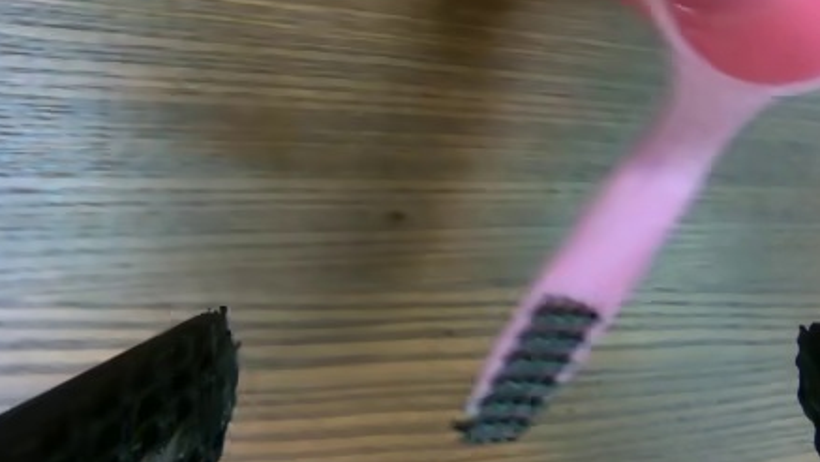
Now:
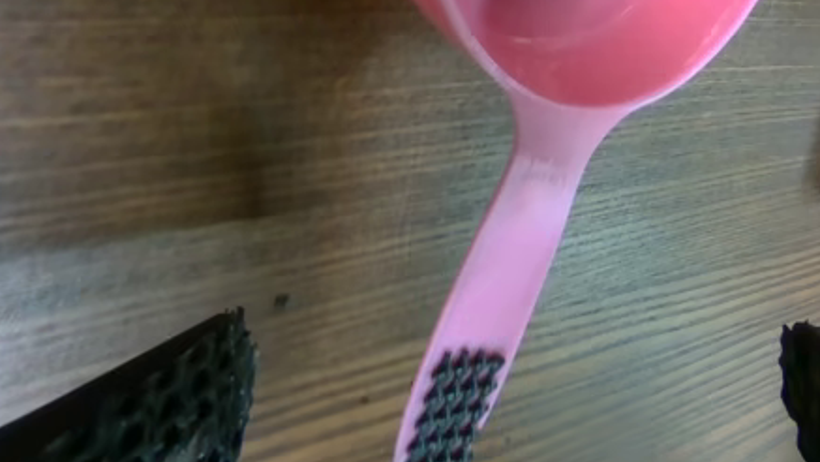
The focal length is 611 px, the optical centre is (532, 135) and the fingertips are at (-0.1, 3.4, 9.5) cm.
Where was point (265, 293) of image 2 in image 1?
[383, 206]
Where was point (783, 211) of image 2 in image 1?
out of view
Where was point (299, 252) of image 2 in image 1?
[421, 174]
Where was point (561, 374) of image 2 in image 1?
[635, 359]
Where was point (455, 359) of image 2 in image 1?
[555, 305]
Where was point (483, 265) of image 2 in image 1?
[601, 219]
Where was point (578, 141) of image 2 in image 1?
[727, 113]
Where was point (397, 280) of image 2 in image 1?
[505, 224]
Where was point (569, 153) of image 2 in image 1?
[715, 123]
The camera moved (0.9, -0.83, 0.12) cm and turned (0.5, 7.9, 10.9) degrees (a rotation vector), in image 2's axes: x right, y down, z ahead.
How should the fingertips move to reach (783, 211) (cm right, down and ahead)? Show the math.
Match in image 1: out of view, so can't triangulate
Estimated depth: about 22.4 cm
Right of the camera = (x - centre x) * depth / focal length = (783 - 532) * 22.4 / 611 = 9.2 cm
Down from the camera = (y - centre y) * depth / focal length = (211 - 135) * 22.4 / 611 = 2.8 cm
Offset = (right, down, depth) - fingertips = (9.2, 2.8, 22.4) - (-0.1, 3.4, 9.5) = (9.3, -0.6, 12.9) cm
Between the fingers? no
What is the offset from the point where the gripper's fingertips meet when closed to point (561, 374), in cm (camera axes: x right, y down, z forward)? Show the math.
Match in image 1: (635, 359)
Lens distortion: small
Corrected for the turn = (635, 359) rotated by (-0.5, -7.9, -10.9) degrees = (591, 346)
Parallax in x = 591 - 561 = 30 px
Pixels from centre = 591 - 532 = 59 px
Depth = (focal length * move right - pixels from centre * move ahead) / parallax = (611 * 0.9 - 59 * 0.12) / 30 = (549.9 - 7.08) / 30 = 542.82 / 30 = 18.1 cm
Right of the camera = (x - centre x) * depth / focal length = (561 - 532) * 18.1 / 611 = 0.9 cm
Down from the camera = (y - centre y) * depth / focal length = (374 - 135) * 18.1 / 611 = 7.1 cm
Offset = (right, down, depth) - fingertips = (0.9, 7.1, 18.1) - (-0.1, 3.4, 9.5) = (1.0, 3.7, 8.6) cm
Between the fingers? no
